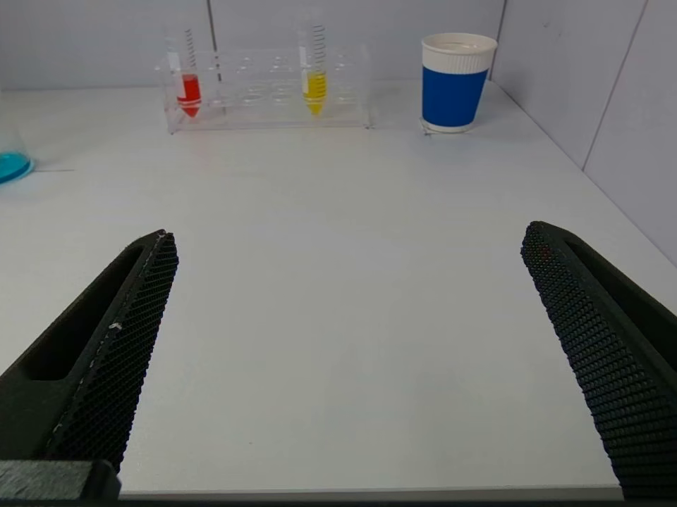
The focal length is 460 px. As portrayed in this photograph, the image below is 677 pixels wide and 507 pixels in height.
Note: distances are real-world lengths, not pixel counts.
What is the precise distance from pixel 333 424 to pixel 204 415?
69 mm

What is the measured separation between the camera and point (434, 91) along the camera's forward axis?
1.653 ft

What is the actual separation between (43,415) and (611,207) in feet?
1.47

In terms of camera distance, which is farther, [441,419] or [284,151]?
[284,151]

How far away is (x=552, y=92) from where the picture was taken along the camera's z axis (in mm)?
516

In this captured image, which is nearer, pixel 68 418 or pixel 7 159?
pixel 68 418

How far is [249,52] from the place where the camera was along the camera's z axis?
641mm

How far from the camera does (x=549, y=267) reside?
0.11 metres

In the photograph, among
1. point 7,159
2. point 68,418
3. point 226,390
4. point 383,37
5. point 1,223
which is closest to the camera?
point 68,418

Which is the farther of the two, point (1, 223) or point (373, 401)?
point (1, 223)

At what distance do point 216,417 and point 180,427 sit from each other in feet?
0.06

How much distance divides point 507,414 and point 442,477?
5.3 cm

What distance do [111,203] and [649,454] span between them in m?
0.43

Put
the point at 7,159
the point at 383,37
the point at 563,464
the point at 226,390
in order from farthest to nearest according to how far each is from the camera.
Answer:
the point at 383,37
the point at 7,159
the point at 226,390
the point at 563,464

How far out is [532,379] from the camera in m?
0.26

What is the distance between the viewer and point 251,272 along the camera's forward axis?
335 millimetres

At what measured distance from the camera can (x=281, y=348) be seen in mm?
278

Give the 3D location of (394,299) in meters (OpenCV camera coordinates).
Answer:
(0.037, 0.031, 0.313)

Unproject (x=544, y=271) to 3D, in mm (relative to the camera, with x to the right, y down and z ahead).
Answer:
(51, 5, 117)

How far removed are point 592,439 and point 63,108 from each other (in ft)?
2.27

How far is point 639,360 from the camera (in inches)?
3.21

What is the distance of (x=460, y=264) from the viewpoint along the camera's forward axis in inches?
13.58

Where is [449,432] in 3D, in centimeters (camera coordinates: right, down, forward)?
(5.6, 9.1, 23.5)
